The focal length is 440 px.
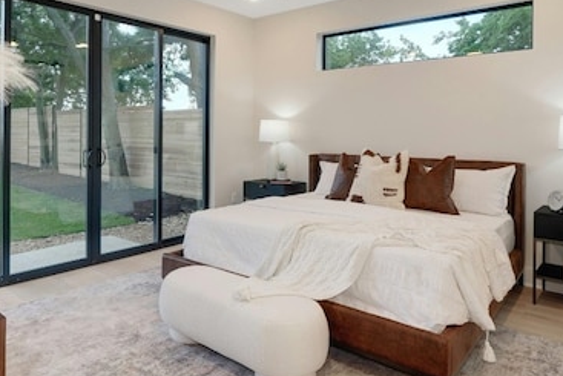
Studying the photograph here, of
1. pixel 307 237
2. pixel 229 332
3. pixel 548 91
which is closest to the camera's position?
pixel 229 332

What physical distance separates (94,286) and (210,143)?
2252 millimetres

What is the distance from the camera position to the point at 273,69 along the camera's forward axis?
18.3 feet

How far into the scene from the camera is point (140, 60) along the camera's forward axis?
459 centimetres

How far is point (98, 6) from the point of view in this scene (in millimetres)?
3996

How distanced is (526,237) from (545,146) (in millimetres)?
793

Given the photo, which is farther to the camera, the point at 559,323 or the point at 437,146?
the point at 437,146

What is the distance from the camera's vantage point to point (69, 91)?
157 inches

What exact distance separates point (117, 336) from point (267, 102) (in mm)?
3602

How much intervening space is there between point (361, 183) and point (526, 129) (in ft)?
4.90

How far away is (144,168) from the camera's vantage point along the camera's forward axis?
15.8 ft

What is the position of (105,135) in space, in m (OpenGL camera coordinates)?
(-1.82, 0.54, -4.35)

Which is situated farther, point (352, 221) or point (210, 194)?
point (210, 194)

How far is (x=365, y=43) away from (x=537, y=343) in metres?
3.26

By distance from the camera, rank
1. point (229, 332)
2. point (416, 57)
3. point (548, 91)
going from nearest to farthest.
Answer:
1. point (229, 332)
2. point (548, 91)
3. point (416, 57)

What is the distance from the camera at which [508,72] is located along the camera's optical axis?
3.99 metres

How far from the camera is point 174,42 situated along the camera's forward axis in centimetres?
492

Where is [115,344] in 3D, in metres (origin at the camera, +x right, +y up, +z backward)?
(-1.04, -0.95, -2.78)

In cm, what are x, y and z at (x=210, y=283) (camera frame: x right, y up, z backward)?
(-43, -55, -264)

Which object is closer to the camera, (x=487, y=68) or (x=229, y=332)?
(x=229, y=332)

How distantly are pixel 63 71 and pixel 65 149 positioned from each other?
0.75 metres

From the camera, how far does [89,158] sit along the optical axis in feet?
13.8

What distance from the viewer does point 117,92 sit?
4.41 m
